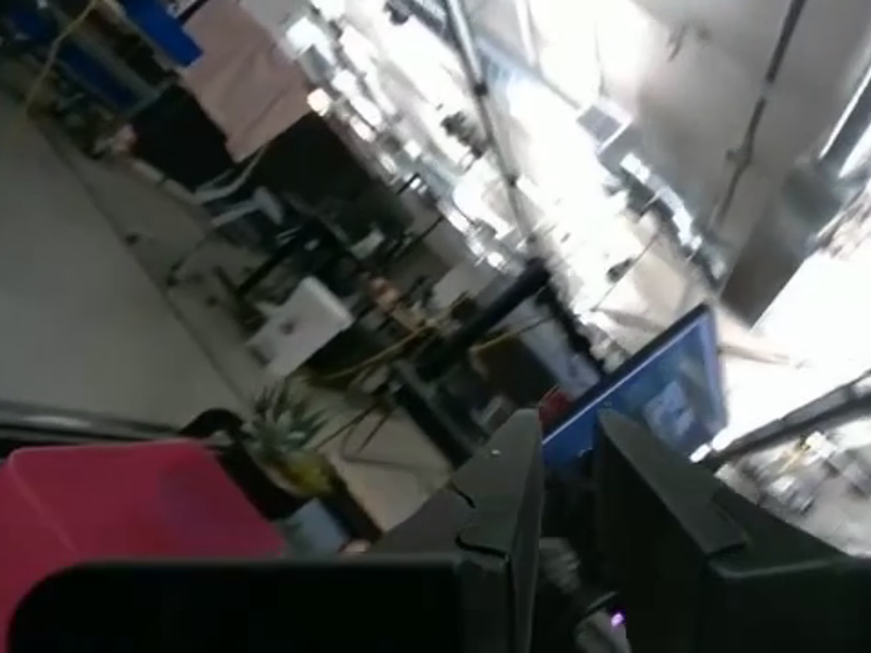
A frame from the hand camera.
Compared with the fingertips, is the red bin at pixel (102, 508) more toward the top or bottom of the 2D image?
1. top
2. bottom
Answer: 2.
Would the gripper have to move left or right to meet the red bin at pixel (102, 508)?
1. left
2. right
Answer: 1.
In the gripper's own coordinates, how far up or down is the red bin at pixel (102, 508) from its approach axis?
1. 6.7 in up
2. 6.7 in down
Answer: 2.
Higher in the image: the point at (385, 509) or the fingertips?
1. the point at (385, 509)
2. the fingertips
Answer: 2.
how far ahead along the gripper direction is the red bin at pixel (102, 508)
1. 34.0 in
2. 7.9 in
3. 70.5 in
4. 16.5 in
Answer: 2.
